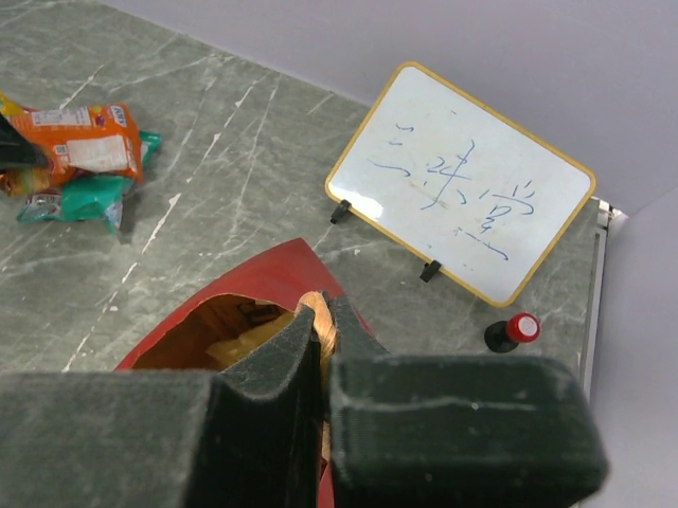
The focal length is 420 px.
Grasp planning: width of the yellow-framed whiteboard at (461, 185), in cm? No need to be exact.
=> roughly 21 centimeters
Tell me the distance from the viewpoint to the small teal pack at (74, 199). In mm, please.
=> That's 507 millimeters.
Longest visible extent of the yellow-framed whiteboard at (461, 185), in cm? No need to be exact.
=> It's about 30 centimeters long.
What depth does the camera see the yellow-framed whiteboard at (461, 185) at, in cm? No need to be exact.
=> That's 55 centimeters.
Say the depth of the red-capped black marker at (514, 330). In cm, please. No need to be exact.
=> The red-capped black marker at (514, 330) sits about 50 centimeters away.
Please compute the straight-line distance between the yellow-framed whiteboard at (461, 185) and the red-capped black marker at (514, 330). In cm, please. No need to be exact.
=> roughly 20 centimeters
